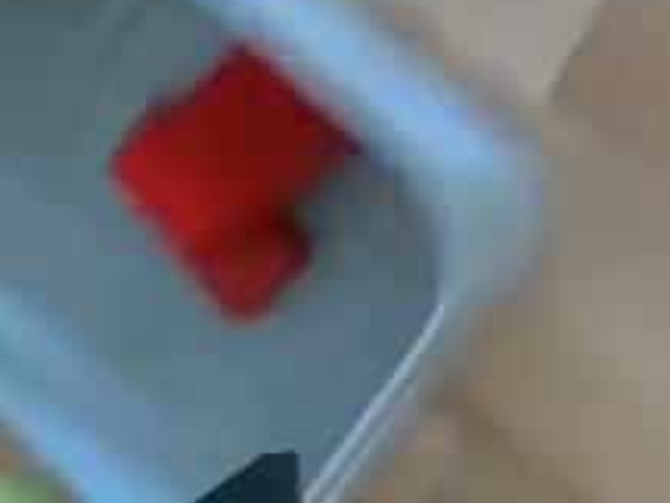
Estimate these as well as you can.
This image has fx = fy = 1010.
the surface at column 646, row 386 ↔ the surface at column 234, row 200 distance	0.111 m
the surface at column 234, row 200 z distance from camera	0.248 m
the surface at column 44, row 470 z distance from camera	0.348 m
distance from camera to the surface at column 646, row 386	0.242 m
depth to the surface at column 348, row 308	0.279 m
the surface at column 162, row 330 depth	0.312 m
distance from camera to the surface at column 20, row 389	0.282 m
